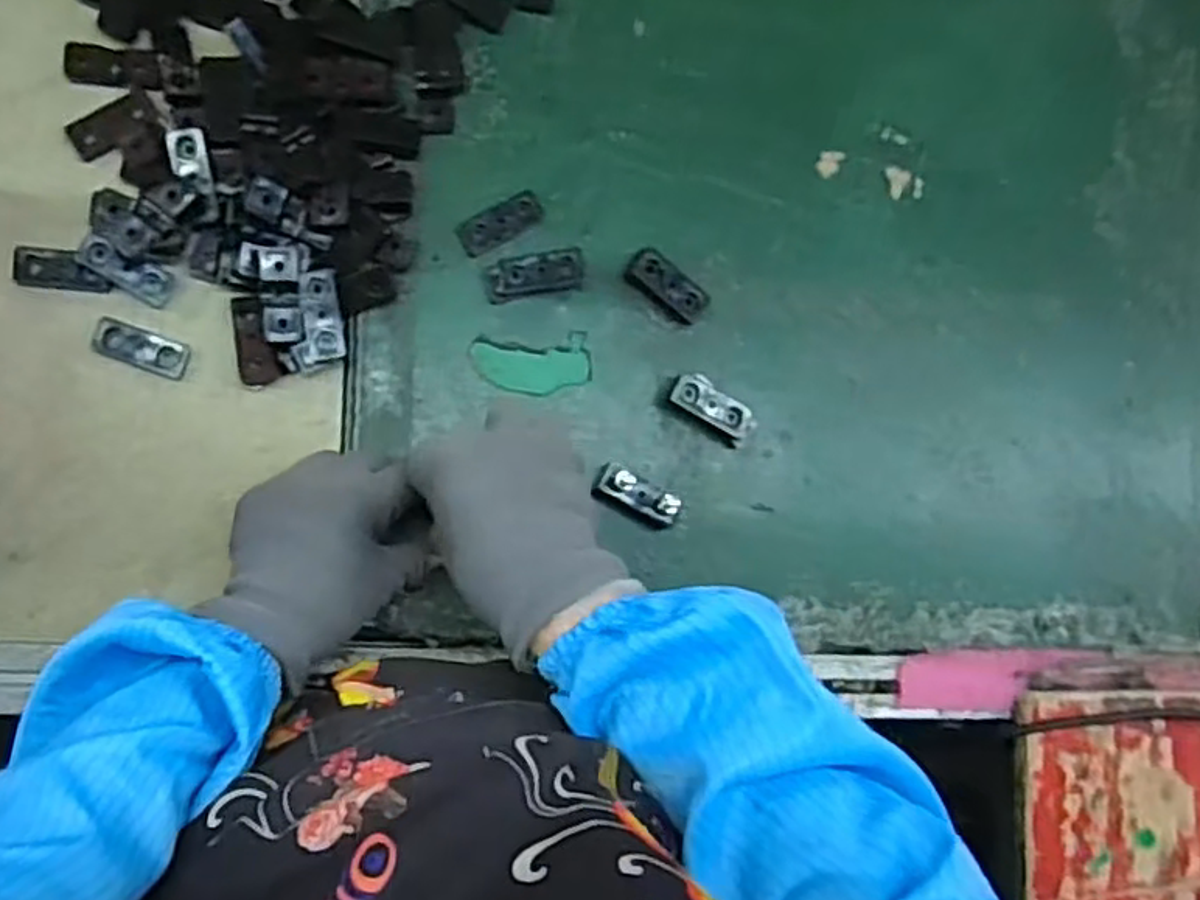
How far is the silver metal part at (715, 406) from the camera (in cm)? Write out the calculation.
Endpoints: (671, 380), (750, 432)
Actual size ≈ 5.6 cm
Size in the image = √((750 - 671)² + (432 - 380)²) = 95 px
Focal length ≈ 950 px
Depth = focal length × actual size / size in the image = 950 × 5.6 / 95 = 56.0 cm
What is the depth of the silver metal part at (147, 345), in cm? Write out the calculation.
Endpoints: (94, 331), (189, 365)
Actual size ≈ 5.6 cm
Size in the image = √((189 - 94)² + (365 - 331)²) = 101 px
Depth = focal length × actual size / size in the image = 950 × 5.6 / 101 = 52.7 cm
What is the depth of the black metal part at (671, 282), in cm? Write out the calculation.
Endpoints: (631, 257), (702, 317)
Actual size ≈ 5.5 cm
Size in the image = √((702 - 631)² + (317 - 257)²) = 93 px
Depth = focal length × actual size / size in the image = 950 × 5.5 / 93 = 56.2 cm
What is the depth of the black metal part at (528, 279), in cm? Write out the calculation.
Endpoints: (484, 283), (585, 266)
Actual size ≈ 6.0 cm
Size in the image = √((585 - 484)² + (283 - 266)²) = 102 px
Depth = focal length × actual size / size in the image = 950 × 6.0 / 102 = 55.9 cm
